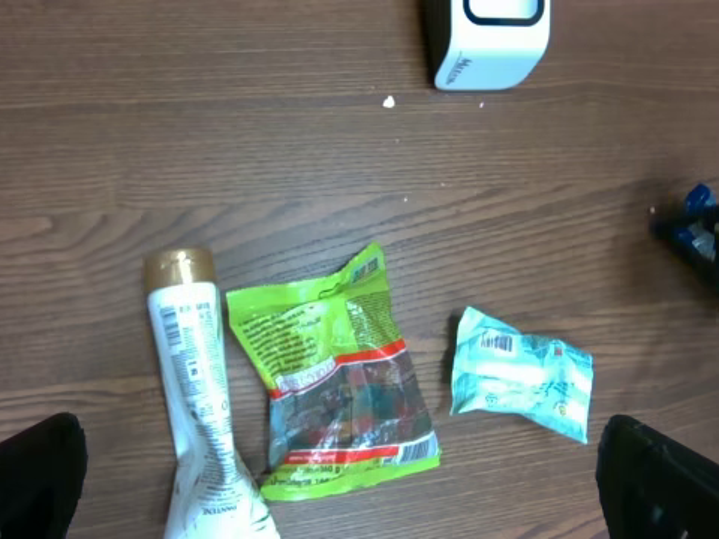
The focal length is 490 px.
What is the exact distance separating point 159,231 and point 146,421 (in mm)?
140

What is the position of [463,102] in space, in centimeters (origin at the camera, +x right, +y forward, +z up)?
(9.4, 45.0, 15.3)

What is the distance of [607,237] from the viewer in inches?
18.20

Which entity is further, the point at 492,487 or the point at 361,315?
the point at 492,487

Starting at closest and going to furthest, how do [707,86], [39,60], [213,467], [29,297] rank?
1. [213,467]
2. [29,297]
3. [39,60]
4. [707,86]

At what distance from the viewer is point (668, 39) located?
1.722 feet

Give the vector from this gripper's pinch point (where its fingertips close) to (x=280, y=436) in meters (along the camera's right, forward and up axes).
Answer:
(-0.050, 0.249, -0.085)

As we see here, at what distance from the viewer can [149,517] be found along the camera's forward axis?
32.9 centimetres

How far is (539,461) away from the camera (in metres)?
0.407

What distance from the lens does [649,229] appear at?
475mm

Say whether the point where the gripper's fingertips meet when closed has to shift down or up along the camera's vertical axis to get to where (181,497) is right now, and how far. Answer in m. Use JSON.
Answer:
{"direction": "down", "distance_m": 0.115}

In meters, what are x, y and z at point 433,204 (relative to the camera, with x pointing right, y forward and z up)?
(0.063, 0.424, 0.056)

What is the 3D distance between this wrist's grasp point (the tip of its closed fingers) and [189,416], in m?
0.251

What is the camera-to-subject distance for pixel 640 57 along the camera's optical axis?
511 mm

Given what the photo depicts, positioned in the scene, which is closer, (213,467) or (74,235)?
(213,467)

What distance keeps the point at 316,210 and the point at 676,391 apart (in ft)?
1.189

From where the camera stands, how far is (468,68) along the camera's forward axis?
1.358 feet

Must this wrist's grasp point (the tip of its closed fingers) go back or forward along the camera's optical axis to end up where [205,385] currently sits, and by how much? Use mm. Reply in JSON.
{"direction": "forward", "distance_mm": 213}

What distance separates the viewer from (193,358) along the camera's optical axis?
0.309 m

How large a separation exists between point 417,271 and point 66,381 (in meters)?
0.277

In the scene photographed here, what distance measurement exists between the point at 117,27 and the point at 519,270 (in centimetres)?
39.3

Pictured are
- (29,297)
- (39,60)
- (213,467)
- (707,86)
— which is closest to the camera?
(213,467)

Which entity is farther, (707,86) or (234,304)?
(707,86)

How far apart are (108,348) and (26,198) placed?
127 mm

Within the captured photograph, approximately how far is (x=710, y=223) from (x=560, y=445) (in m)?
0.209

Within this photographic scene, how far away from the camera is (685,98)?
0.516m

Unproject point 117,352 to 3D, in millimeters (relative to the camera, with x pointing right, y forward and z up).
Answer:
(-175, 342, -60)
